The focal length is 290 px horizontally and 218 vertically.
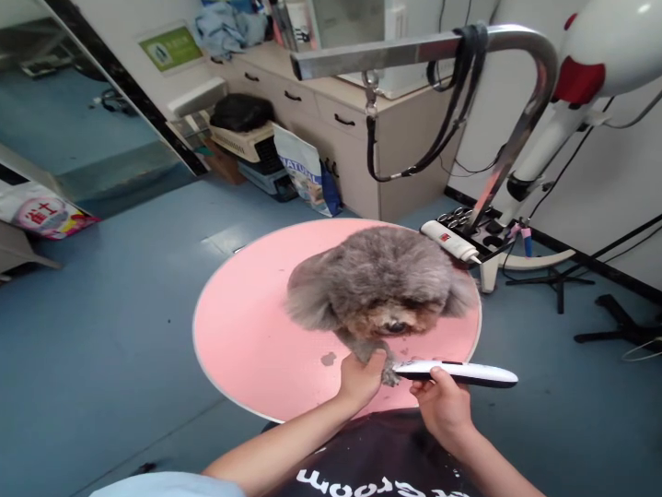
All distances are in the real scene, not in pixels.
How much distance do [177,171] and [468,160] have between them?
2.229m

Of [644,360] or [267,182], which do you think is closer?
[644,360]

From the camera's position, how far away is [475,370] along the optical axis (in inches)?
13.61

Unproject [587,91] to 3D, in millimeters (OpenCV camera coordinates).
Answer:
(562, -451, 646)

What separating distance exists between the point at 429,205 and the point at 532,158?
1083 millimetres

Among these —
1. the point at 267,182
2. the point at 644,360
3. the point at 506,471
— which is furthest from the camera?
the point at 267,182

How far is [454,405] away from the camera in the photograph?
32.0 cm

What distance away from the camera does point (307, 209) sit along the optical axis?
2339 mm

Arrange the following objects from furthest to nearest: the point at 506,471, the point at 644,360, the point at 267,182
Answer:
the point at 267,182 → the point at 644,360 → the point at 506,471

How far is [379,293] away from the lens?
30.9cm

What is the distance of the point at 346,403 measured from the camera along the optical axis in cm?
37.1

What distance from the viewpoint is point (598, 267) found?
4.566 ft

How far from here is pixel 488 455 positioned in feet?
0.932

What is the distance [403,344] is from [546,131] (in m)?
0.858

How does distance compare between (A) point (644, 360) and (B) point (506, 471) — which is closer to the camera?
(B) point (506, 471)

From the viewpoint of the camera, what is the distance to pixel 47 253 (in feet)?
7.877

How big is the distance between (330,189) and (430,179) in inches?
24.13

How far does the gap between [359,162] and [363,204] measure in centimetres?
36.8

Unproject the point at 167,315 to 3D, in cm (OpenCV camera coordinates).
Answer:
(-97.7, 54.7, 179.6)

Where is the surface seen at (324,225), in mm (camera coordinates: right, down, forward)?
(-15, -96, 988)

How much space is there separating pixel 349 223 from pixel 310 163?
2.510ft

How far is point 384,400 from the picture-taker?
0.536m
